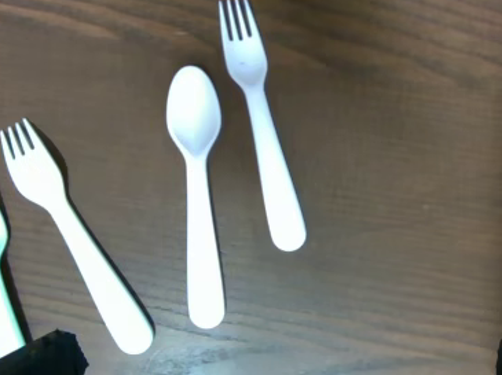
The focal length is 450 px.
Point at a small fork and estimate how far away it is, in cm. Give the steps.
Location: (36, 173)
Opposite edges: (8, 128), (140, 351)
Size in the image = √((140 − 8)² + (351 − 128)²) = 259 px
True size ≈ 16.0 cm
Distance from the camera = focal length × true size ÷ size in the image = 450 × 16.0 ÷ 259 = 27.8 cm
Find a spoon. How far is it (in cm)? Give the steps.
Location: (191, 103)
Opposite edges: (192, 66), (198, 326)
Size in the image = √((198 − 192)² + (326 − 66)²) = 260 px
True size ≈ 16.1 cm
Distance from the camera = focal length × true size ÷ size in the image = 450 × 16.1 ÷ 260 = 27.9 cm
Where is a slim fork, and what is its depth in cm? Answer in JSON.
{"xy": [241, 35], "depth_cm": 28.2}
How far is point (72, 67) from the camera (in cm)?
27.7
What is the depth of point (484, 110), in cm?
29.9
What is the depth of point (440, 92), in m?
0.297
